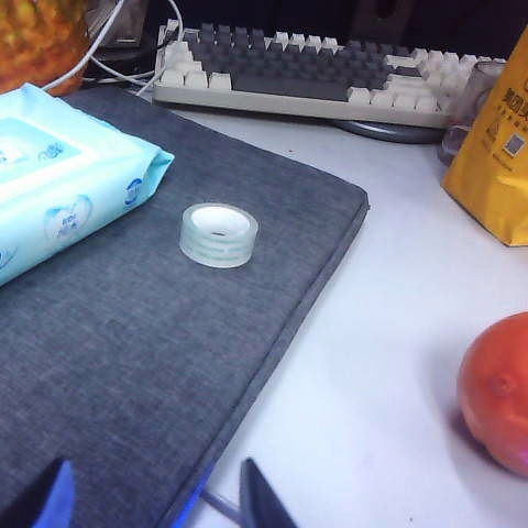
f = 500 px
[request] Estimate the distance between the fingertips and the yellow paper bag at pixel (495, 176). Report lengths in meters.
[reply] 0.390 m
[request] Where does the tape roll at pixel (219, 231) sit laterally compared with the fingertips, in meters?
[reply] right: 0.017 m
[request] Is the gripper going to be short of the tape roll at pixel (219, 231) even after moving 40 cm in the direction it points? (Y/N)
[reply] N
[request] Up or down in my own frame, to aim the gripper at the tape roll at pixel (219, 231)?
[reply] down
